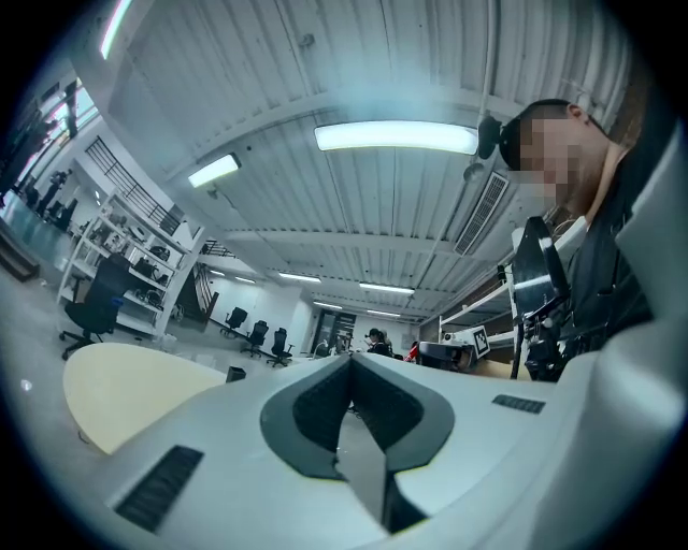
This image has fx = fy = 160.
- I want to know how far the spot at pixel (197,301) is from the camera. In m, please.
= 4.84
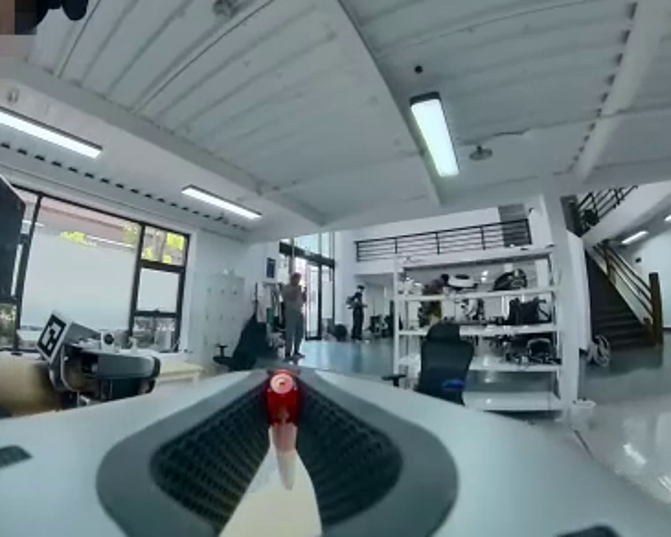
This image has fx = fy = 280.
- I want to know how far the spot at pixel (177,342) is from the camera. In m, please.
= 4.21
